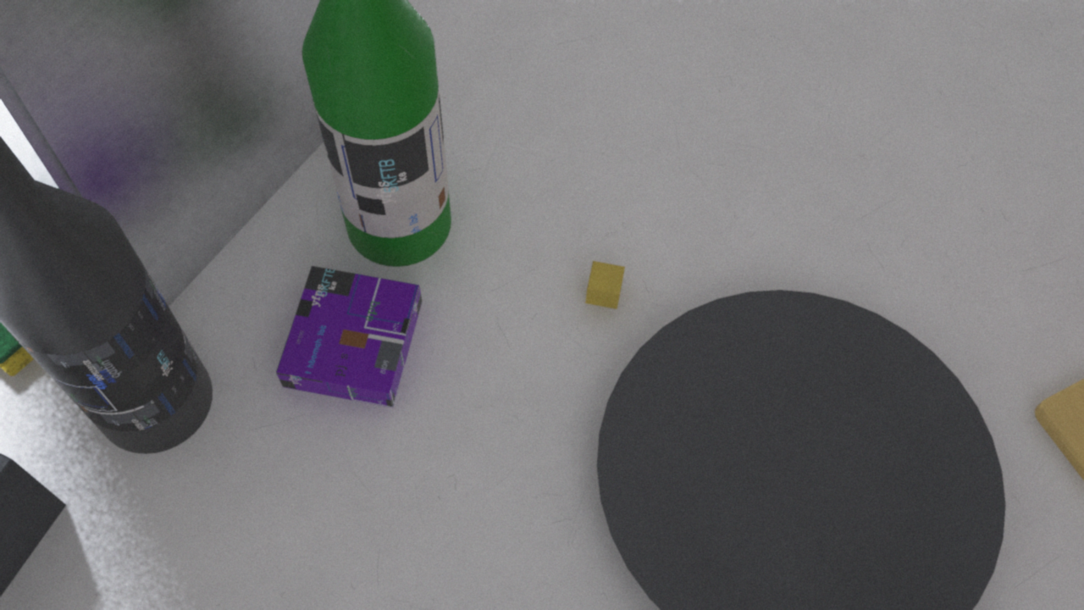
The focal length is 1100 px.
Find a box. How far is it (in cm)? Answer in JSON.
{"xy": [351, 336], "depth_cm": 72.3}
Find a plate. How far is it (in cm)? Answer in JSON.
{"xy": [799, 463], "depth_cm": 71.1}
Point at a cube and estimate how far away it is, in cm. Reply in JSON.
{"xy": [605, 285], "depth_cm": 74.8}
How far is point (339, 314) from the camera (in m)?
0.730
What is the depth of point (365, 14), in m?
0.581
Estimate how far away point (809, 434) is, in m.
0.720
